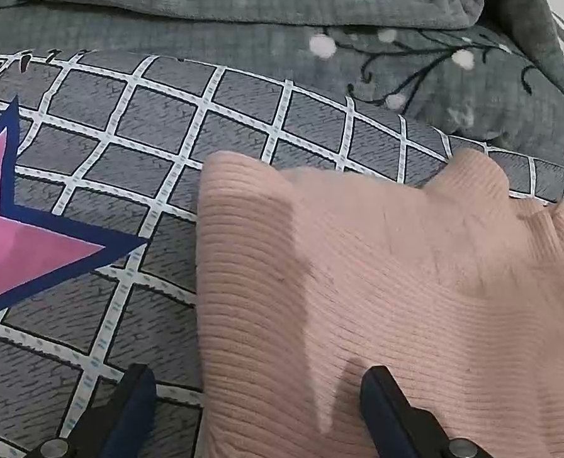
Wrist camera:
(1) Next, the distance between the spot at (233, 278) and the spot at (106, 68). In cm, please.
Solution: 16.1 cm
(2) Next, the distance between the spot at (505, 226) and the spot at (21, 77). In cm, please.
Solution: 30.2 cm
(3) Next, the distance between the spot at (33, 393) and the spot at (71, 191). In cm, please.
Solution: 9.5 cm
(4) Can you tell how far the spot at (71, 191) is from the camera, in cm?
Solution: 15.6 cm
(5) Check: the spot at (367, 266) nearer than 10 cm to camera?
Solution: No
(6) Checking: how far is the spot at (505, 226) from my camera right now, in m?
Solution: 0.210 m
